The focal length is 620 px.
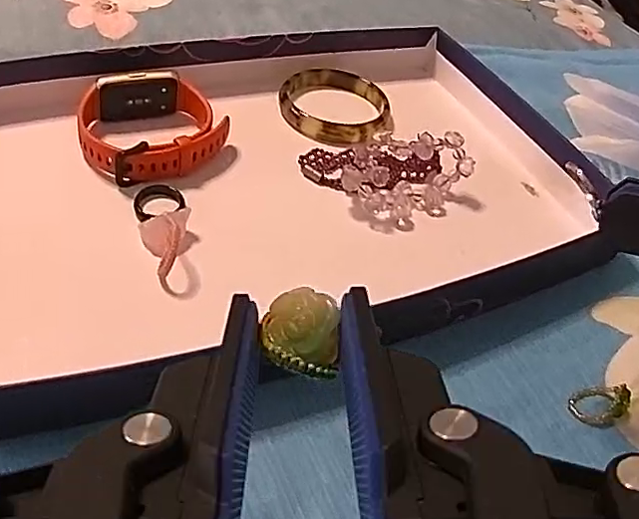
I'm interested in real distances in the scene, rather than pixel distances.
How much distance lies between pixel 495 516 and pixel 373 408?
0.027 metres

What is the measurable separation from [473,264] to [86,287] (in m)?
0.164

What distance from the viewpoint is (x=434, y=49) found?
37.6cm

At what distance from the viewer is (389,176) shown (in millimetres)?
297

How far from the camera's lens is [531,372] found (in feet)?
0.769

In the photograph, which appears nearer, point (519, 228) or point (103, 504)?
point (103, 504)

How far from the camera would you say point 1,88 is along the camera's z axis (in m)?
0.271

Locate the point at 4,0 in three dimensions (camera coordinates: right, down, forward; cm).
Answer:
(-27.6, -21.6, 44.8)

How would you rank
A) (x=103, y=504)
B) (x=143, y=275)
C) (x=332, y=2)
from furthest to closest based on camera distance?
(x=332, y=2)
(x=143, y=275)
(x=103, y=504)

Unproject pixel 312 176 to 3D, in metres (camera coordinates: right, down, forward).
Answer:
(-0.003, -0.039, 0.290)

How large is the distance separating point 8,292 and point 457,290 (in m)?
0.169

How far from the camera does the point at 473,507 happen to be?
0.232 ft

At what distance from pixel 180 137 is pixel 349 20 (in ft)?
1.246

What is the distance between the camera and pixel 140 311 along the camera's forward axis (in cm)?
22.3

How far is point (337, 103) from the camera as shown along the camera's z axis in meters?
0.343

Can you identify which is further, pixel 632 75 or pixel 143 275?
pixel 632 75

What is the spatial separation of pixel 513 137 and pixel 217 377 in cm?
28.1

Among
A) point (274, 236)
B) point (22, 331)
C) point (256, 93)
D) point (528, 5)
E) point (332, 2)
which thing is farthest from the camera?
point (528, 5)

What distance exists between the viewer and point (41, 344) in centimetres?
20.4

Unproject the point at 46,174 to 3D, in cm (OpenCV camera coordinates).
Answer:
(-12.5, -3.6, 26.1)

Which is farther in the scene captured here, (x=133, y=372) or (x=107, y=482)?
(x=133, y=372)

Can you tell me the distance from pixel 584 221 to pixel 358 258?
127 millimetres

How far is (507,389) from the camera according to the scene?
227 mm
